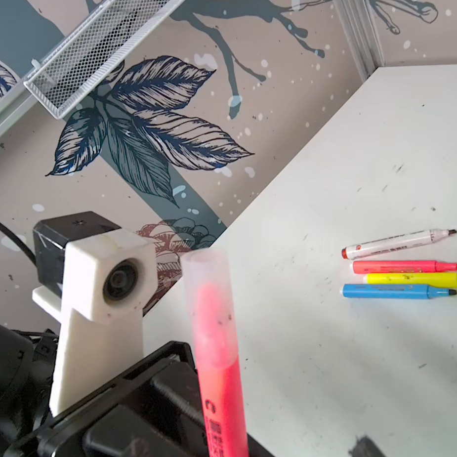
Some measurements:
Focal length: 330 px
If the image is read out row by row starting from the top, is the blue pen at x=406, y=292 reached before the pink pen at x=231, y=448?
Yes.
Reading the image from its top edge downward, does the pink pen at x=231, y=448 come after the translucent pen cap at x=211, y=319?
Yes.
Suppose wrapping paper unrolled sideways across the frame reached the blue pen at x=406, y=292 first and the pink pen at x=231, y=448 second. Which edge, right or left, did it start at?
Right.
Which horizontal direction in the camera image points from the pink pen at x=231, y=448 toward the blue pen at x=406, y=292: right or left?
Right.
